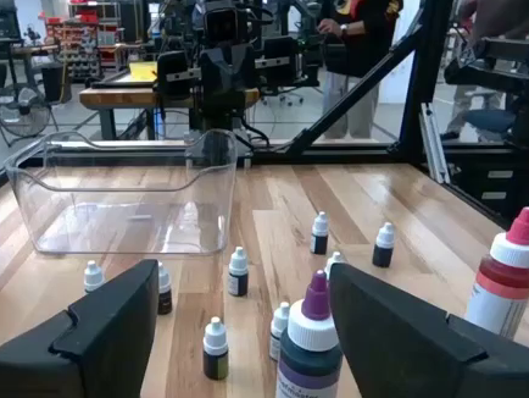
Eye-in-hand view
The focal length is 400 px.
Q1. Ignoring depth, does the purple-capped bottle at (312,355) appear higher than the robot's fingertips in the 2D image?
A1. No.

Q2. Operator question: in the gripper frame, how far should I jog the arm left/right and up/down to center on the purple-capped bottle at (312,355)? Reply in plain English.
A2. The sideways and vertical offset from the gripper's axis to the purple-capped bottle at (312,355) is 3.4 centimetres right and 6.8 centimetres down.

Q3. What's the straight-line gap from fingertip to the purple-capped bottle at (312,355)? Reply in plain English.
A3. The distance from the fingertips to the purple-capped bottle at (312,355) is 9.2 centimetres.

